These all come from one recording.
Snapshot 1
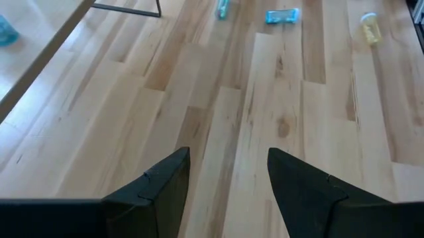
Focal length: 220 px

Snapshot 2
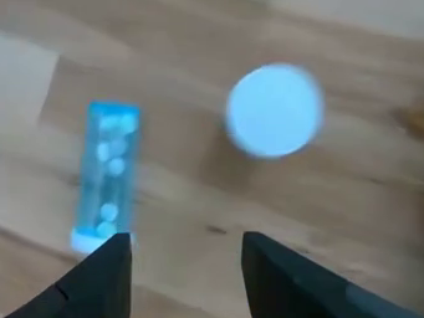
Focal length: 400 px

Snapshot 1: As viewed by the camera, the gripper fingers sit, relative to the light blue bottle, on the left.
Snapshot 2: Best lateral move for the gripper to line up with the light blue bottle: left.
